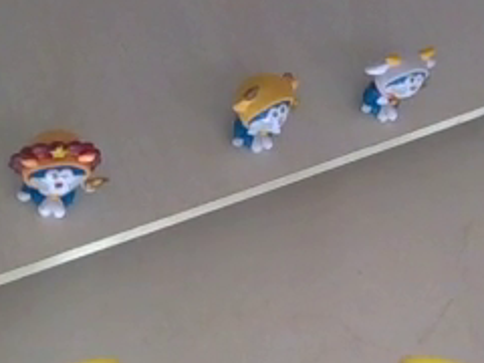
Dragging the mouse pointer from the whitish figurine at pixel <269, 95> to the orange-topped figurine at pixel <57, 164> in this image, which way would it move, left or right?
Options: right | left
left
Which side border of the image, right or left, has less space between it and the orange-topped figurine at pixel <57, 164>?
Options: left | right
left
